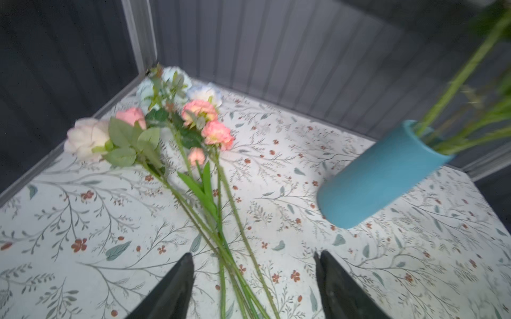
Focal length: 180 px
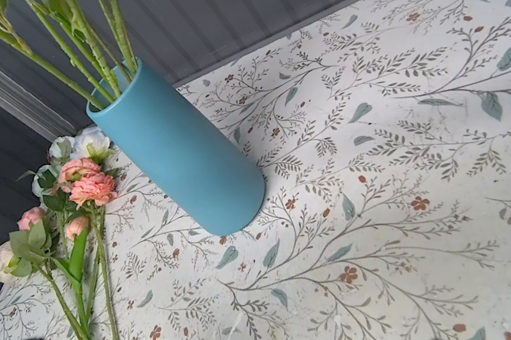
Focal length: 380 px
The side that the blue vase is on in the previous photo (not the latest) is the right.
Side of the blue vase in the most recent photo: left.
